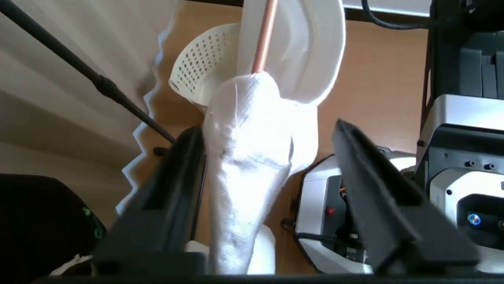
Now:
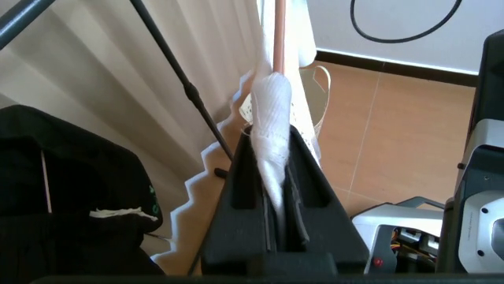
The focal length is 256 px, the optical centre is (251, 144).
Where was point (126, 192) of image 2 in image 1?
[53, 243]
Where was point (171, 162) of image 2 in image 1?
[99, 156]
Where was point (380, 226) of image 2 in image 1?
[330, 178]
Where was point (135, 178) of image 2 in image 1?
[59, 215]
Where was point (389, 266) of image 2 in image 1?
[340, 211]
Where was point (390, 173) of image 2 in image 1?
[329, 121]
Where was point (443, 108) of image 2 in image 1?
[369, 49]
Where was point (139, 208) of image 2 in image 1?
[78, 252]
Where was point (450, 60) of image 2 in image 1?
out of view
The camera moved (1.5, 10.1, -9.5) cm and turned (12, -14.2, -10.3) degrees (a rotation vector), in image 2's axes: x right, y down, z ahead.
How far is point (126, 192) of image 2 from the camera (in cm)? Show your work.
In image 1: (53, 243)
Lens distortion: small
With the camera's turn undone = (53, 243) rotated by (-12, 14.2, 10.3) degrees = (111, 259)
Parallax in y = 259 - 192 = 67 px
Pixels from centre = 259 - 144 = 115 px
Depth = (focal length * move down - pixels from centre * move ahead) / parallax = (256 * 10.1 - 115 * (-9.5)) / 67 = (2585.6 - (-1092.5)) / 67 = 3678.1 / 67 = 54.9 cm
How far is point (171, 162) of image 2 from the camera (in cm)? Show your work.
In image 1: (99, 156)
Lens distortion: small
With the camera's turn undone = (99, 156) rotated by (-12, 14.2, 10.3) degrees = (169, 187)
Parallax in y = 187 - 162 = 25 px
Pixels from centre = 187 - 144 = 43 px
Depth = (focal length * move down - pixels from centre * move ahead) / parallax = (256 * 10.1 - 43 * (-9.5)) / 25 = (2585.6 - (-408.5)) / 25 = 2994.1 / 25 = 119.8 cm
